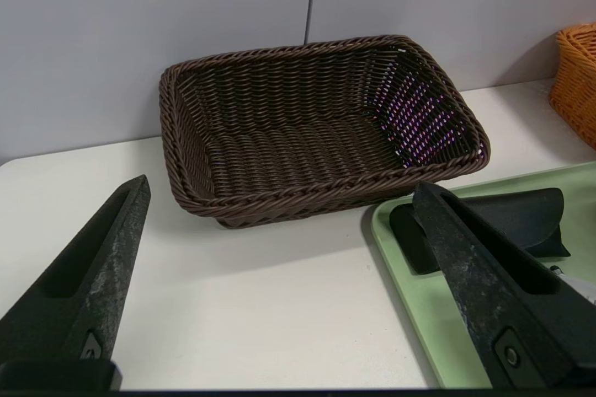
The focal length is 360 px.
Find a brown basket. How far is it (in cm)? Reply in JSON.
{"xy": [310, 127], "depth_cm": 46.2}
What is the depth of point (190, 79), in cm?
39.1
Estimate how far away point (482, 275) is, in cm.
8.6
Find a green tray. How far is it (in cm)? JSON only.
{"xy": [579, 180], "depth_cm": 42.2}
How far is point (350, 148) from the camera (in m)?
0.441
